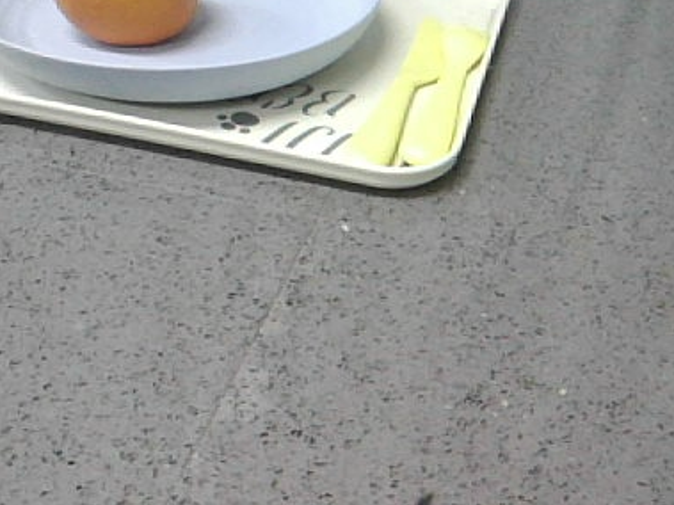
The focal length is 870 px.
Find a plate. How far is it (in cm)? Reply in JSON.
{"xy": [271, 27], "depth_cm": 50.1}
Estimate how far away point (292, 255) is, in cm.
35.4
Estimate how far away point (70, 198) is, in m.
0.370
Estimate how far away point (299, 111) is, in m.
0.436
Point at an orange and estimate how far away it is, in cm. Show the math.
Position in the image: (128, 6)
Edges: (59, 6), (196, 6)
Size in pixels = 196 − 59 = 137 px
True size ≈ 6.7 cm
Depth = focal length × true size / size in pixels = 870 × 6.7 / 137 = 42.5 cm
